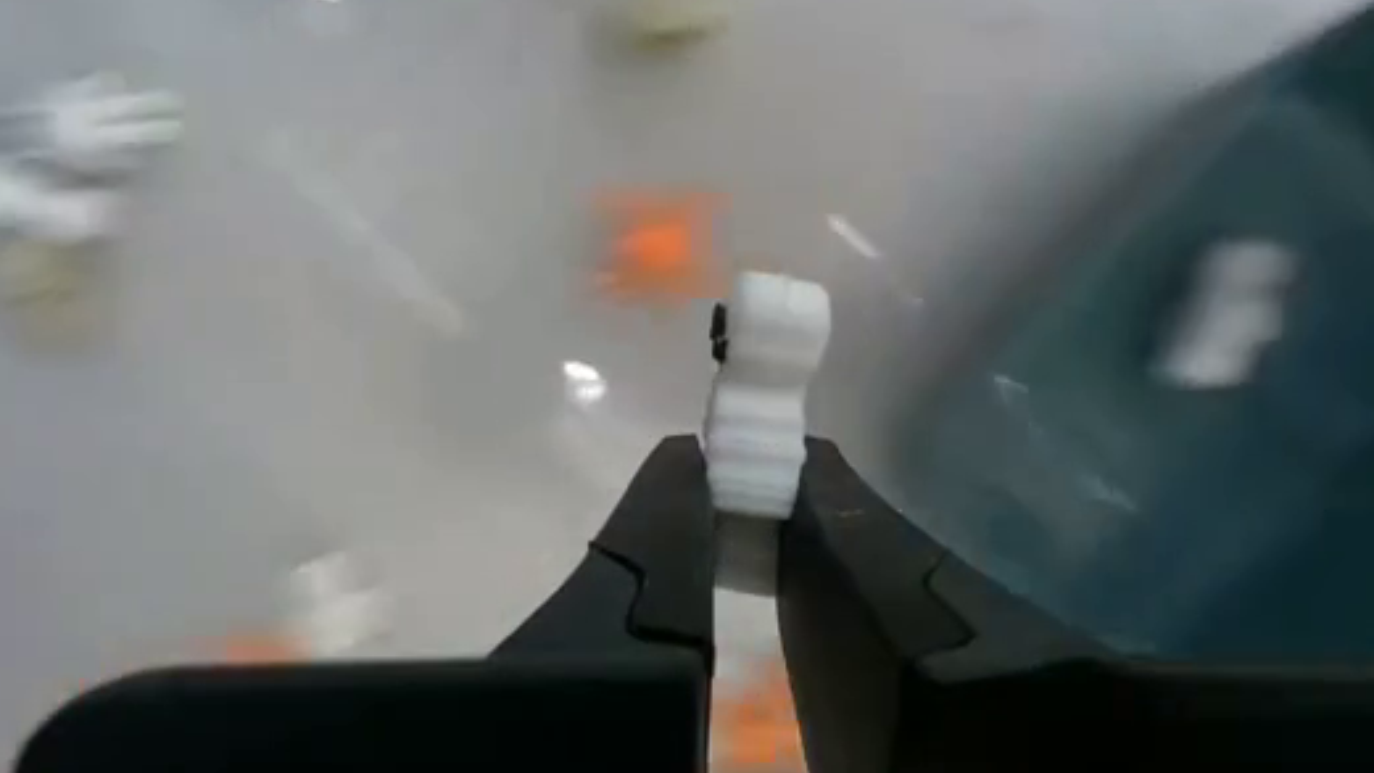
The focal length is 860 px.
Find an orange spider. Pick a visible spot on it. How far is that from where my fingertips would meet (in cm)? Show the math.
Where the fingertips would meet: pixel (768, 493), depth: about 10.9 cm
Orange spider: pixel (657, 217), depth: about 20.0 cm
Ahead = object depth - fingertip depth = 20.0 - 10.9 = 9.1 cm
Right of the fingertips: about -1.7 cm
Down from the fingertips: about -4.9 cm
Total distance = sqrt(ahead^2 + right^2 + down^2) = sqrt(9.1^2 + (-1.7)^2 + (-4.9)^2) = 10.5 cm
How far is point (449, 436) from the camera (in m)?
0.206
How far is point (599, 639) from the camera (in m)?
0.061
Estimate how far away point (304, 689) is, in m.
0.034
